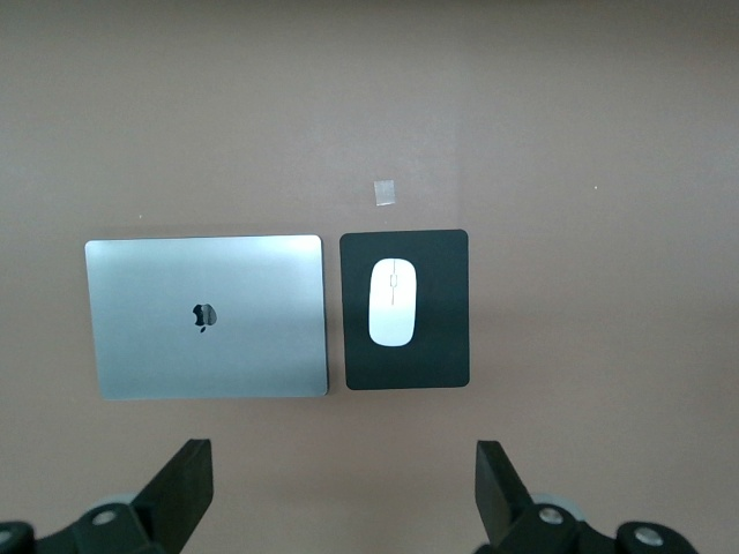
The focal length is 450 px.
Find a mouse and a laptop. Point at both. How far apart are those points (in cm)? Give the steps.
Mouse: at (393, 304), depth ≈ 58.0 cm
Laptop: at (208, 317), depth ≈ 57.6 cm
Difference across the image ≈ 23.9 cm
Depth difference = 58.0 - 57.6 = 0.4 cm
Straight-line distance = sqrt(difference across the image^2 + depth difference^2) = sqrt(23.9^2 + 0.4^2) = 23.9 cm
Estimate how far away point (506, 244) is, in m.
0.569
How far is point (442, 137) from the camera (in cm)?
55.4
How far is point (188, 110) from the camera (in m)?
0.555
